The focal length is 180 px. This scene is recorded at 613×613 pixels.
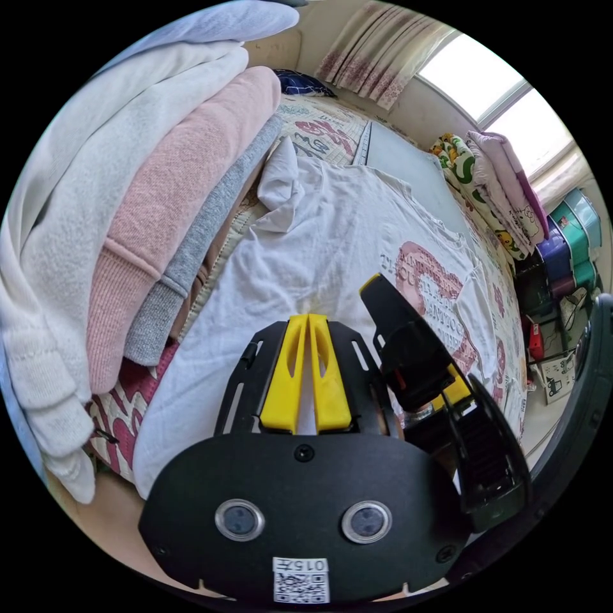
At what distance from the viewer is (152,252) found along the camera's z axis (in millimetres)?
92

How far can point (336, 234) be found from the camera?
26.8cm

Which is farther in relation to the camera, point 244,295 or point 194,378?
point 244,295

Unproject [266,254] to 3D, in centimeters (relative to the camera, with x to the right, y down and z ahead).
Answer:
(-5.5, -7.7, 22.6)

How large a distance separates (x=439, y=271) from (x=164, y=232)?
1.503 ft

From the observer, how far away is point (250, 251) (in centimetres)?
21.5

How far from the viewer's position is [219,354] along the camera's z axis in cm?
17.7

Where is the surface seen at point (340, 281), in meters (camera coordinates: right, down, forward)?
(0.042, -0.042, 0.233)

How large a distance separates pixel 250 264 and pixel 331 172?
0.313 meters

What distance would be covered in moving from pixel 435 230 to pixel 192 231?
52.8 cm

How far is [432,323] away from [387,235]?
7.05 inches

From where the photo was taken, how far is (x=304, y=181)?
30.3 centimetres

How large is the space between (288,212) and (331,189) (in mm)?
165

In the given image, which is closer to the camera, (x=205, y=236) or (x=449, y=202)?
(x=205, y=236)

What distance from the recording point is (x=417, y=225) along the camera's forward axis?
0.350 metres

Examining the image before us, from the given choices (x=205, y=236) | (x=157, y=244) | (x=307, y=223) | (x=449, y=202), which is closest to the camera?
(x=157, y=244)

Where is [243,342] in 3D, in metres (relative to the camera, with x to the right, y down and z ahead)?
(-0.072, 0.033, 0.192)

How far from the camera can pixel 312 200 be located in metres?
0.286

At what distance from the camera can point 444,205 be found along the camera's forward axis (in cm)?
51.1

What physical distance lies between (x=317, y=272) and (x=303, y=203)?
0.457ft

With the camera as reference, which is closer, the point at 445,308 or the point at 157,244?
the point at 157,244

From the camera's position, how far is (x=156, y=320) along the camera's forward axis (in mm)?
127

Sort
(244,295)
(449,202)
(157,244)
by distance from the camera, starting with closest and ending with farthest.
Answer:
1. (157,244)
2. (244,295)
3. (449,202)
